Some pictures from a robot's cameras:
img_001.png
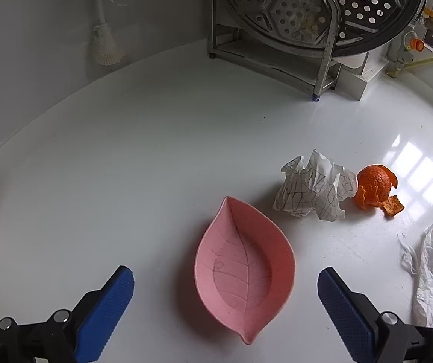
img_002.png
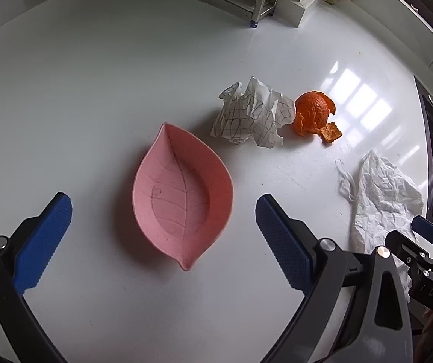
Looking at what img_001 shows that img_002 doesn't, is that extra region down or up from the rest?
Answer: up
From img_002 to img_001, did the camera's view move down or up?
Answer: up
